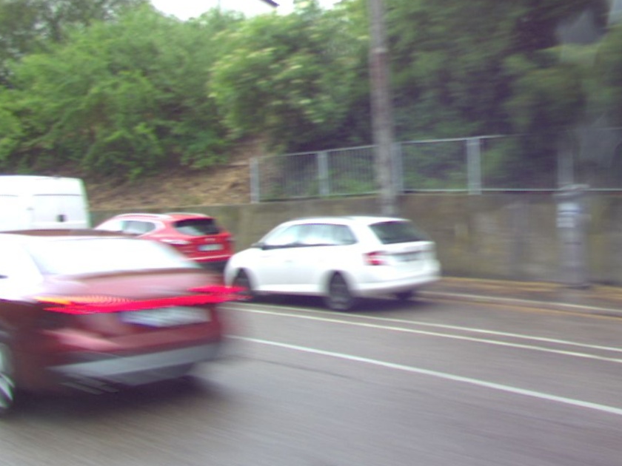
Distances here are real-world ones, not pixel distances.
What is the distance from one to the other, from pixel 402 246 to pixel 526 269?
3.53 meters

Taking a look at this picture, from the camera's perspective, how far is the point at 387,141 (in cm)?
1666

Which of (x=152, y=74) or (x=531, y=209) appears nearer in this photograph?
(x=531, y=209)

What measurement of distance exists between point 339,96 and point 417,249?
826 cm

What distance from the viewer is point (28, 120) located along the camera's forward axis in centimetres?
2802

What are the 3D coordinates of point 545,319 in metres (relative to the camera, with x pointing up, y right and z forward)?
(-1.19, 3.26, 9.94)

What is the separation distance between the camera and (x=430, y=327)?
979 centimetres

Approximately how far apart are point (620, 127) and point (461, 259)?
14.0 feet

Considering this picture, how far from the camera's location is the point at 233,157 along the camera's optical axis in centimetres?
2464

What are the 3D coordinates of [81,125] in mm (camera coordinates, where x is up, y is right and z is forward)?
(3364, -7149, 25297)

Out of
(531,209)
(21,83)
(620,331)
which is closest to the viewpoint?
(620,331)

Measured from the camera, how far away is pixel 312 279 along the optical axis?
39.3ft

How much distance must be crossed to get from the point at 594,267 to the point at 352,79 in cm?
1041

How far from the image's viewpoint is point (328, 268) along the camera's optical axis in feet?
38.8

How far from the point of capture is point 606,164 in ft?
45.2

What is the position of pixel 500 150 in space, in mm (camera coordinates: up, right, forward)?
(1777, 4178, 15870)

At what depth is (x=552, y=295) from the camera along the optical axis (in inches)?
454

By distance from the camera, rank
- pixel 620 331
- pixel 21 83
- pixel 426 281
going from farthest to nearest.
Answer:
pixel 21 83 > pixel 426 281 > pixel 620 331

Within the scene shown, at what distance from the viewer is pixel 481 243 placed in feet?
48.1

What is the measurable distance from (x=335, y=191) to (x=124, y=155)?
9.26 m

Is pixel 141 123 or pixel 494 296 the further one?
pixel 141 123

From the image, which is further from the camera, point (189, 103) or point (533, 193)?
point (189, 103)

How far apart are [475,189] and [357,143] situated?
492 centimetres
